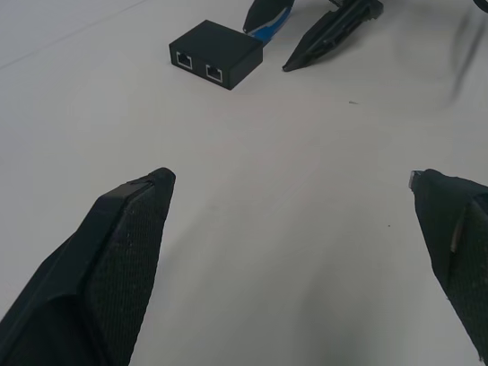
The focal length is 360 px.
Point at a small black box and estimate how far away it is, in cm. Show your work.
Pixel: (215, 52)
Edge pixels: (181, 37), (253, 69)
Size in the image = sqrt((253 - 181)^2 + (69 - 37)^2) = 79 px
Actual size: about 5.7 cm
Depth = focal length * actual size / size in the image = 360 * 5.7 / 79 = 26.0 cm
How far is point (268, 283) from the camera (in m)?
0.159
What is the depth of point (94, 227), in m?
0.067
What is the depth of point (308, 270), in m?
0.163
